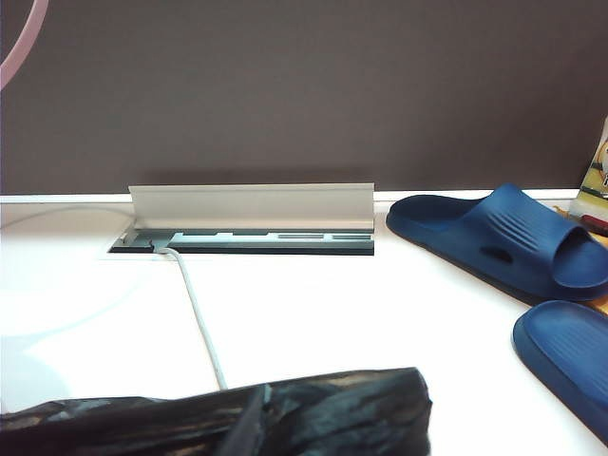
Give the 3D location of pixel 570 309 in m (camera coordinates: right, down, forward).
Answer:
(0.247, 0.078, 0.411)

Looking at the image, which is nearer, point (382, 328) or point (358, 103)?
point (382, 328)

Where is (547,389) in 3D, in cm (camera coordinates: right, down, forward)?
(20.5, 14.1, 37.4)

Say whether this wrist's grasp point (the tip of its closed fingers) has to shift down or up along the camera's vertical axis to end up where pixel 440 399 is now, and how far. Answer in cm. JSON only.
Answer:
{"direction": "down", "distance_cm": 11.2}

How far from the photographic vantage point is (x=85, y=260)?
600 millimetres

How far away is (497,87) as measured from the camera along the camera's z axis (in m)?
0.546

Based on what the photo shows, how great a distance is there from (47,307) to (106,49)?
341mm

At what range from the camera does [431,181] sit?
0.634 meters

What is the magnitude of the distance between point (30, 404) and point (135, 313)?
0.431 ft

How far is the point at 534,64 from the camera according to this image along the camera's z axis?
20.60 inches

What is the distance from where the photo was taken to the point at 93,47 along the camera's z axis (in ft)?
1.905

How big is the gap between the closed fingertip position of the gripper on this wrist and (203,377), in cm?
35.0

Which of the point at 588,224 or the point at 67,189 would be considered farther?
the point at 67,189

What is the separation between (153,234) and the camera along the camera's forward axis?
2.123ft

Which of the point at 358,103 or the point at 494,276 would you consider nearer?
the point at 494,276

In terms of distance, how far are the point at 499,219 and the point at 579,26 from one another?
0.812ft

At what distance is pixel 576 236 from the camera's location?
47.2cm

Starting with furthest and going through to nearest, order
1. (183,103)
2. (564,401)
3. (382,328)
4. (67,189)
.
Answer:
(67,189)
(183,103)
(382,328)
(564,401)

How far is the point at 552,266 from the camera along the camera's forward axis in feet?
1.406

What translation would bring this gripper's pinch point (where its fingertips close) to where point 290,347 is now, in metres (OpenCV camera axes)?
(-0.010, 0.085, 0.340)

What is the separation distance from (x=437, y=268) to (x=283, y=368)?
0.225 metres

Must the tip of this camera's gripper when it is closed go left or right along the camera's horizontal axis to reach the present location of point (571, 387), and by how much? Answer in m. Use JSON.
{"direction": "right", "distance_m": 0.221}

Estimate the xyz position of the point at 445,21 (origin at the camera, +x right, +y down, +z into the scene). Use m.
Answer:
(0.159, -0.241, 0.509)

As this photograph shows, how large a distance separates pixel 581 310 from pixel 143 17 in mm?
596

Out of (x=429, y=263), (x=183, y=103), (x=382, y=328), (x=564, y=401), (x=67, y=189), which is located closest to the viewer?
(x=564, y=401)

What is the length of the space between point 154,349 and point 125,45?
1.295 ft

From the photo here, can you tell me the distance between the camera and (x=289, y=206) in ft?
2.083
